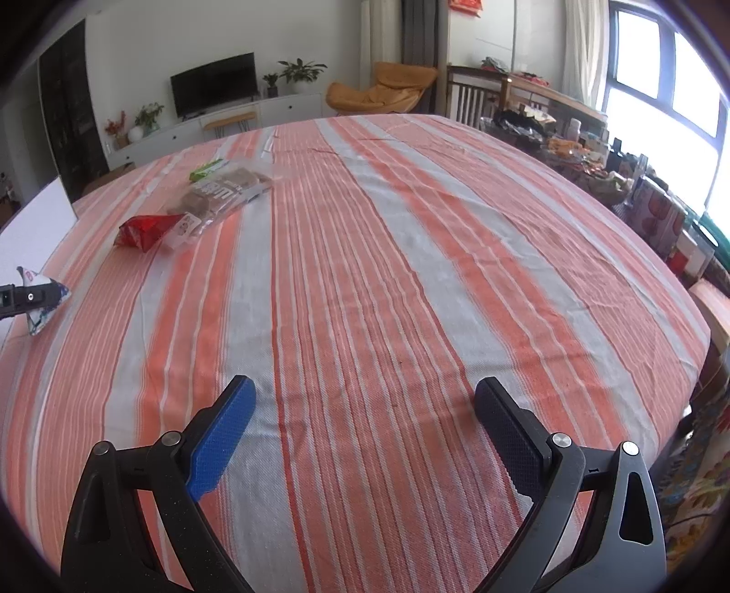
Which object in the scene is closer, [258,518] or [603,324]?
[258,518]

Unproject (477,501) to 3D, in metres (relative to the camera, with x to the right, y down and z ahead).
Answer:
(0.044, 0.076, 0.081)

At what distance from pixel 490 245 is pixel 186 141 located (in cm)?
298.5

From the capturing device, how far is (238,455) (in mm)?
95

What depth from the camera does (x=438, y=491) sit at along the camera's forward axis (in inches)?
3.36

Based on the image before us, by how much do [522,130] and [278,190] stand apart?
74.6 centimetres

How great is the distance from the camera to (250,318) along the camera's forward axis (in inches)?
5.70

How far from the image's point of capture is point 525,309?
14.6 cm

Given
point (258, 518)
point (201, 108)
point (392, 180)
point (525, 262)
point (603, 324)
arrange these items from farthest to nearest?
point (201, 108) > point (392, 180) > point (525, 262) > point (603, 324) > point (258, 518)

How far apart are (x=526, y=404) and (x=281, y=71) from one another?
303.3 centimetres

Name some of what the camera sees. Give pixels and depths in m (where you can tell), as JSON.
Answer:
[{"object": "striped tablecloth", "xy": [410, 273], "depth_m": 0.167}, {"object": "packet", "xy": [36, 322]}]

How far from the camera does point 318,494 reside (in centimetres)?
8.6

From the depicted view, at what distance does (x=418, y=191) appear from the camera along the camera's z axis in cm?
24.5

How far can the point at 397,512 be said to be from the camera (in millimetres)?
81

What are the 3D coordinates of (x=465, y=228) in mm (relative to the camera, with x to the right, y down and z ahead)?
(80, -57, 203)

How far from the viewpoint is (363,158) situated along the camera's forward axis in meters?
0.31

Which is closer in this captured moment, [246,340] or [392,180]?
[246,340]

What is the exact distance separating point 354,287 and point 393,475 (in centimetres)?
10.2
